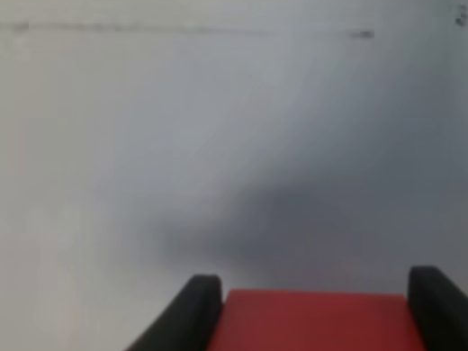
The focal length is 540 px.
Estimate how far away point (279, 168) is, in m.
0.163
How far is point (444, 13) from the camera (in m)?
0.158
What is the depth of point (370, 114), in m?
0.160
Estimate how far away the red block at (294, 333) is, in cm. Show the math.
True size ~ 4.0 cm
Edge pixels: (214, 333), (418, 333)
Apparent size = 418 - 214 = 204 px
Distance = focal length * true size / apparent size = 540 * 4.0 / 204 = 10.6 cm
